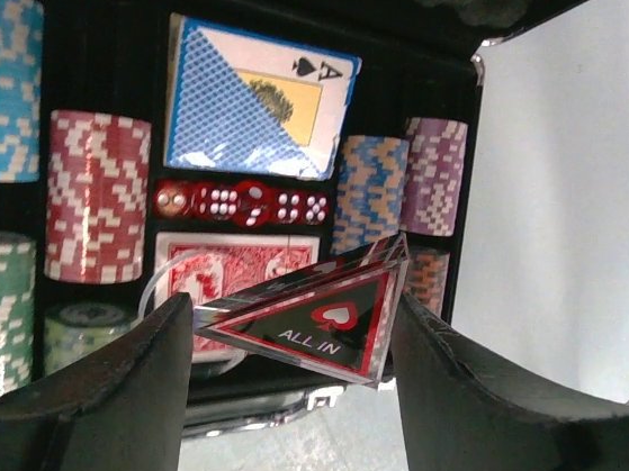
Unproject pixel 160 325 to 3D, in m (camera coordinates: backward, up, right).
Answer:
(-0.109, -0.021, -0.035)

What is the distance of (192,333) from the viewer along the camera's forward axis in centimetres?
11.7

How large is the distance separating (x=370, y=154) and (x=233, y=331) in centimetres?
14.5

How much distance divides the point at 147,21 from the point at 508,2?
190 millimetres

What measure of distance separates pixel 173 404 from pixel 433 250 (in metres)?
0.227

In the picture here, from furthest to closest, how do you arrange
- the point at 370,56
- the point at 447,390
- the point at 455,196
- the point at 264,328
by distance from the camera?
the point at 455,196 → the point at 370,56 → the point at 264,328 → the point at 447,390

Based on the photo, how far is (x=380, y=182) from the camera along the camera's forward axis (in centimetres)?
26.3

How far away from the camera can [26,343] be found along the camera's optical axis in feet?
0.633

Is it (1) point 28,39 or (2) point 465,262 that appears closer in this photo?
(1) point 28,39

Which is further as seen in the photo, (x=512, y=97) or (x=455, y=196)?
(x=512, y=97)

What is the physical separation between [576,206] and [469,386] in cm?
42.3

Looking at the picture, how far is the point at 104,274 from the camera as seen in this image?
0.196m

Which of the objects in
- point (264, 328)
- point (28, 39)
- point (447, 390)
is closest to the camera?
point (447, 390)

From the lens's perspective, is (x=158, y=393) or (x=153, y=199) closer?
(x=158, y=393)

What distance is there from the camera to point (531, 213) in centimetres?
40.8

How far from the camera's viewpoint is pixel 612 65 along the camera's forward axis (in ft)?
1.427

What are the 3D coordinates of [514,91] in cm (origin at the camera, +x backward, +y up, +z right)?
(-37.6, 11.1, 15.4)

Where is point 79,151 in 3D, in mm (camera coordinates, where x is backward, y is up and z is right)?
(-187, 33, -92)

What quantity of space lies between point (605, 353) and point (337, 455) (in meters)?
0.336

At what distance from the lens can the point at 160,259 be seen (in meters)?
0.228

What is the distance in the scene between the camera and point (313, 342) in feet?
0.498

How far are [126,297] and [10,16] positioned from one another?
4.76 inches

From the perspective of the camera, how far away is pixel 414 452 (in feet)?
0.368
